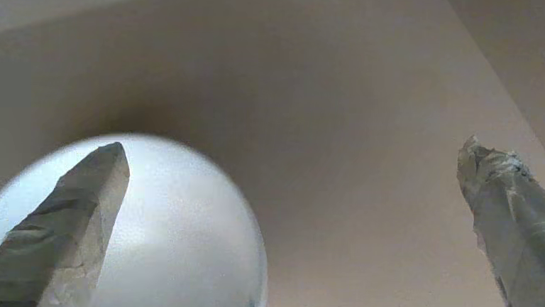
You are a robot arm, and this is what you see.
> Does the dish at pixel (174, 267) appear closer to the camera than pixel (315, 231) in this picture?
yes
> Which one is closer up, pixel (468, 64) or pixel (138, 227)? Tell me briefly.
Pixel (138, 227) is nearer the lens.
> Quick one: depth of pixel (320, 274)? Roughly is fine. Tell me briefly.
Pixel (320, 274) sits about 227 millimeters away.
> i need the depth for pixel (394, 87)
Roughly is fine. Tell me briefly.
Approximately 281 millimeters.
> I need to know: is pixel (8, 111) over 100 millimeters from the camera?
yes
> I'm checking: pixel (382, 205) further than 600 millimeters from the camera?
no
